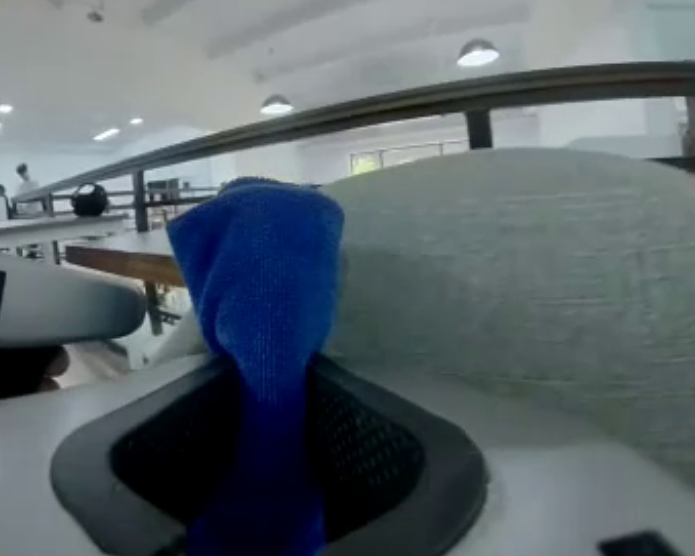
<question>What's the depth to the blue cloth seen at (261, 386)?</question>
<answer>Roughly 9.6 cm.</answer>
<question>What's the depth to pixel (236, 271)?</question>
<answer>Roughly 9.7 cm.</answer>
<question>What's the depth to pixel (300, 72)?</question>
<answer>Roughly 518.2 cm.</answer>
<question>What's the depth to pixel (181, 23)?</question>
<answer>Roughly 316.5 cm.</answer>
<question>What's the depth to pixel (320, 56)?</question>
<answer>Roughly 481.7 cm.</answer>
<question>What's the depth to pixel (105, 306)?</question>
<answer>Roughly 10.0 cm.</answer>
